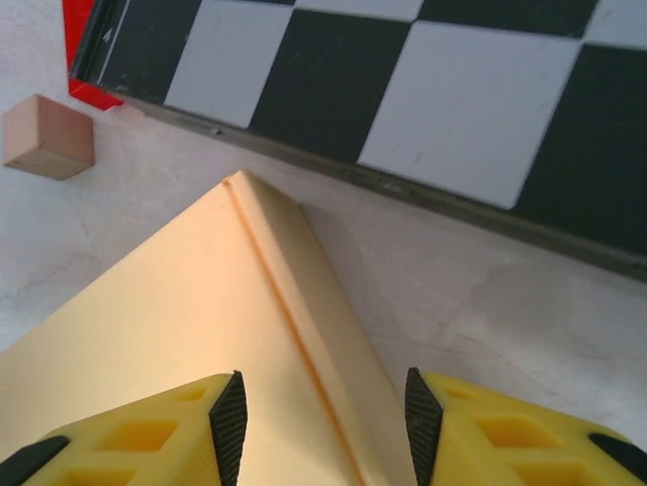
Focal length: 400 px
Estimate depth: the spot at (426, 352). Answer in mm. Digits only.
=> 131
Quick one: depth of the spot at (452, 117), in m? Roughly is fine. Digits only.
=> 0.10
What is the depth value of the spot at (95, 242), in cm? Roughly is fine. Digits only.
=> 21
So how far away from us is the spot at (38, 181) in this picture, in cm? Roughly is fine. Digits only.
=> 24
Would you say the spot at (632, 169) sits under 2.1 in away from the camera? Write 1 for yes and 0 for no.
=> 0
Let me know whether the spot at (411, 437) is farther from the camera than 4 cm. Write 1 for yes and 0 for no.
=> 1
